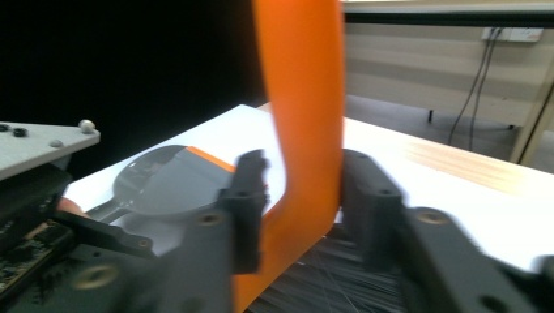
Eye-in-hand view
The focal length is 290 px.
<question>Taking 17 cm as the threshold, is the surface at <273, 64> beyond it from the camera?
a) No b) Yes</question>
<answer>a) No</answer>
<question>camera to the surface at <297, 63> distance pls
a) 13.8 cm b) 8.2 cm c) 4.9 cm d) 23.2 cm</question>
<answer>b) 8.2 cm</answer>
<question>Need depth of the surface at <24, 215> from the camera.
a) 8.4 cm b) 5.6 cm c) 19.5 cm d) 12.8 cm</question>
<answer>d) 12.8 cm</answer>
